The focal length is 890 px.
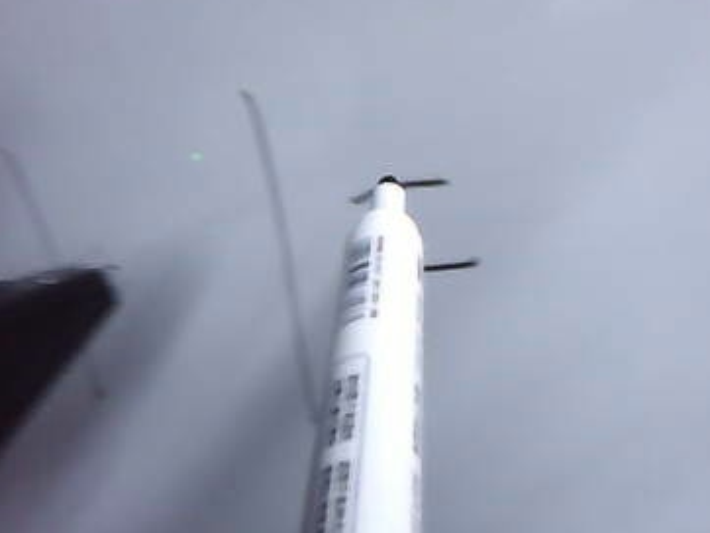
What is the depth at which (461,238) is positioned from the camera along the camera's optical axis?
0.27 metres

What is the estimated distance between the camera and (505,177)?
0.26m

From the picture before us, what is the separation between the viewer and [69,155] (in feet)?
1.04

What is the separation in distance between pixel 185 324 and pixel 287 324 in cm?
4.3

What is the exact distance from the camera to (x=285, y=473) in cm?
35.6

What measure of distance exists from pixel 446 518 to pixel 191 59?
7.40 inches

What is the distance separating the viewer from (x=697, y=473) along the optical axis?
0.28 metres

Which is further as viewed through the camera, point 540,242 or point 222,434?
point 222,434

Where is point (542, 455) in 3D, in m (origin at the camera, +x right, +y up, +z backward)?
(0.064, -0.065, -0.301)

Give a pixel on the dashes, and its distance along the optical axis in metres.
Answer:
[424, 183], 0.268 metres

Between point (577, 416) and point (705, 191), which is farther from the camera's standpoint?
point (577, 416)

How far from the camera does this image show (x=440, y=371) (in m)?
0.30

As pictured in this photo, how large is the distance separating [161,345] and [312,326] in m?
0.07

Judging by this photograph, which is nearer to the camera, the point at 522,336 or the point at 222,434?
the point at 522,336

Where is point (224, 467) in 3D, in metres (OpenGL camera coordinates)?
(-0.052, -0.082, -0.368)

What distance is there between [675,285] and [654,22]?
0.08 meters

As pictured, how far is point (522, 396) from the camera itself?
0.29 metres

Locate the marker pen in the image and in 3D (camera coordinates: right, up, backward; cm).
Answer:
(367, 449), at (0.2, -2.4, -11.7)

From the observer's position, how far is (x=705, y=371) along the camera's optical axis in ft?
0.86
